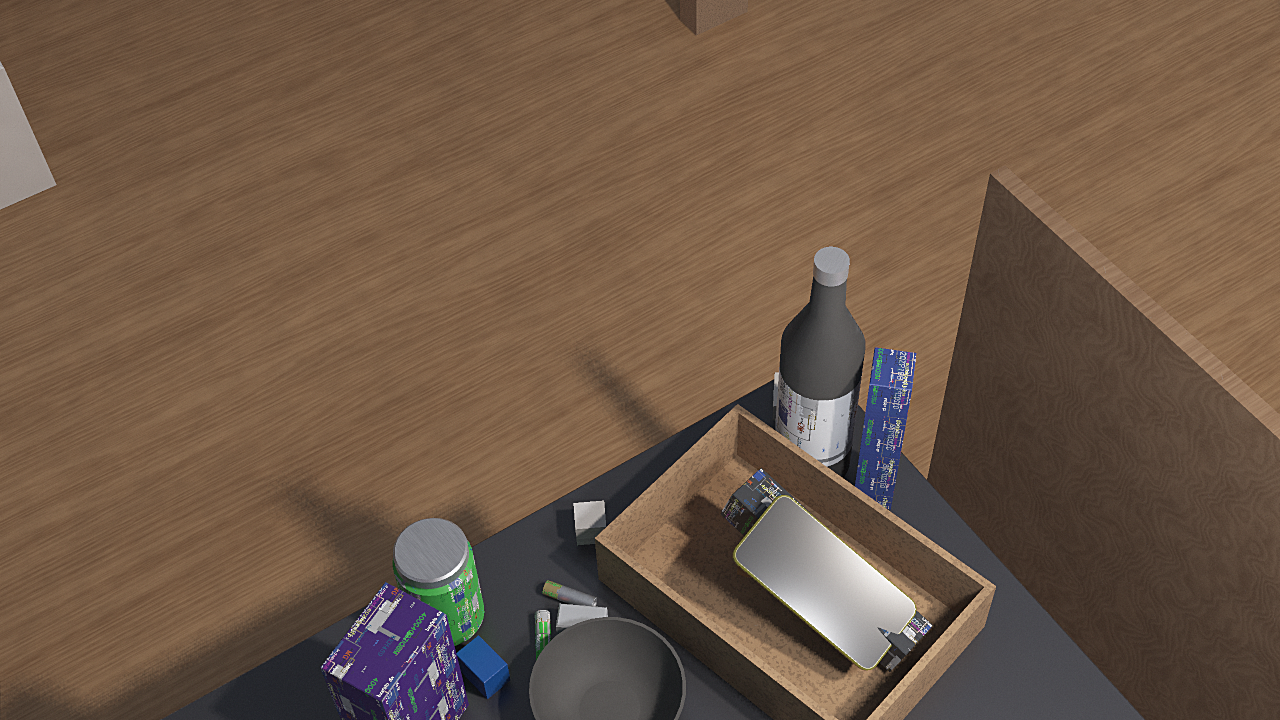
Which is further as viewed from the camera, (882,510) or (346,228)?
(346,228)

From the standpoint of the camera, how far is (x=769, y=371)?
2862 mm

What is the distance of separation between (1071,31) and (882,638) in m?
2.23

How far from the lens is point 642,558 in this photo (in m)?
1.57

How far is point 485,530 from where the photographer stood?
8.801ft

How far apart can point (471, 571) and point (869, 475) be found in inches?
15.24

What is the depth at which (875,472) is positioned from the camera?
60.99 inches

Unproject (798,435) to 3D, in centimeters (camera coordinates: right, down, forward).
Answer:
(14.9, 7.1, 154.5)

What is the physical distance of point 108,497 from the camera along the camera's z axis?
2.74m

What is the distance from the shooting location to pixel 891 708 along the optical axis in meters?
1.40

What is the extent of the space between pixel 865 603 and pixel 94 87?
2421 mm

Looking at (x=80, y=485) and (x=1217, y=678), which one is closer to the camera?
(x=1217, y=678)

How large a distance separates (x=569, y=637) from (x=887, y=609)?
28.4cm

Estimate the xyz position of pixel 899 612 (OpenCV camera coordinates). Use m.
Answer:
(0.229, 0.223, 1.453)

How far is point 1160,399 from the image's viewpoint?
5.260 ft

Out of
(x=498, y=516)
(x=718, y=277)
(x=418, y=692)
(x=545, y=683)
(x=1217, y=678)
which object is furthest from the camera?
(x=718, y=277)

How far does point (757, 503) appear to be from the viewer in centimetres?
148.7

